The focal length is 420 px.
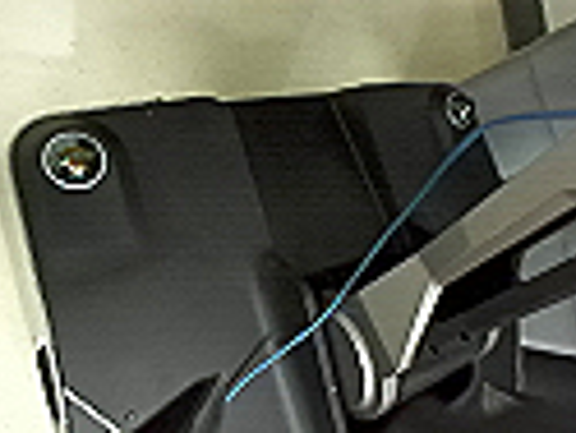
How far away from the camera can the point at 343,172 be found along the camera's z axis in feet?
1.836

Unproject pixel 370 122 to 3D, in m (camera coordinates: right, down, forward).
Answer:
(0.111, -0.127, 0.561)

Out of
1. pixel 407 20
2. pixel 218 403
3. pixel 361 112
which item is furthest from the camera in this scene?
pixel 407 20

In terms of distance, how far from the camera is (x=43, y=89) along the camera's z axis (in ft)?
2.104

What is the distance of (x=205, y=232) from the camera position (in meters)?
0.418

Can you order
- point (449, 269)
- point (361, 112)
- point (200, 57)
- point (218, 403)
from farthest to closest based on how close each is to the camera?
point (200, 57) > point (361, 112) > point (449, 269) > point (218, 403)

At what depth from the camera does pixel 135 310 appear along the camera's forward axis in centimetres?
38.1

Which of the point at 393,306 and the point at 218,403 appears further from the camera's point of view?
the point at 393,306

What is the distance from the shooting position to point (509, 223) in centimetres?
27.8

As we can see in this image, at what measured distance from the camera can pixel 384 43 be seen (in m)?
0.999

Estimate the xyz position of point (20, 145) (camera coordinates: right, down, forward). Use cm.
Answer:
(-23.3, -6.2, 36.4)

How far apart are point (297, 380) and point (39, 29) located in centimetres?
65.0

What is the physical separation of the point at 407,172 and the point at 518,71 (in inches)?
11.79

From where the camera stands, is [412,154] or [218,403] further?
[412,154]

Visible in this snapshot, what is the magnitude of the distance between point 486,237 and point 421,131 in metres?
0.342

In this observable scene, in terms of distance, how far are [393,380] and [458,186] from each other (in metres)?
0.352

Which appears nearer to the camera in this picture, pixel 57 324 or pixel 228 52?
pixel 57 324

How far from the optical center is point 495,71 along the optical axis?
0.725 m

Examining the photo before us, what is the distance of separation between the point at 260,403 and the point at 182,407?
1.033 ft

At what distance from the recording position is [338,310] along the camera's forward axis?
0.384m

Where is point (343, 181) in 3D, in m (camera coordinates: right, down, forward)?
(0.073, -0.046, 0.554)

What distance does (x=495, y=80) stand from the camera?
72.1 cm

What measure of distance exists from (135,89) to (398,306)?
0.574 metres
